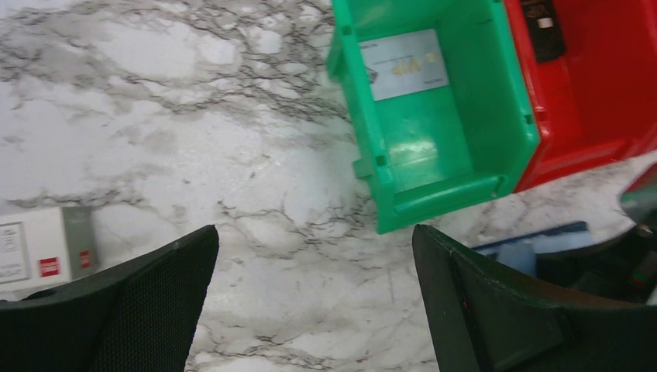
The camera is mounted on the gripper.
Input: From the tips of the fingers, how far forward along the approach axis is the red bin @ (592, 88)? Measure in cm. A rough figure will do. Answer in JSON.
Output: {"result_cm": 18}
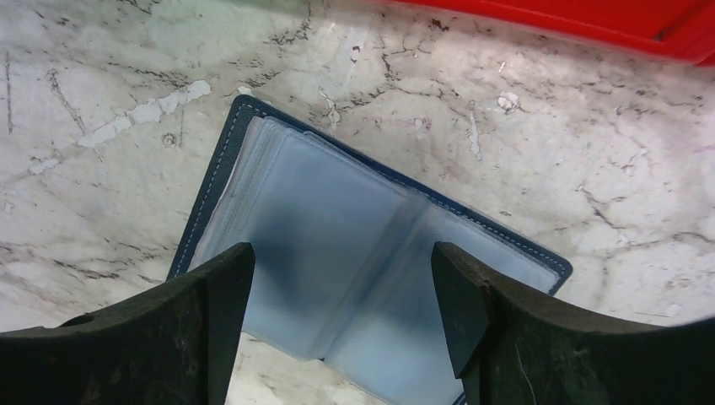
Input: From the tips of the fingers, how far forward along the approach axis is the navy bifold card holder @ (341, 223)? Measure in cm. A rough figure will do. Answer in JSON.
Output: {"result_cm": 1}
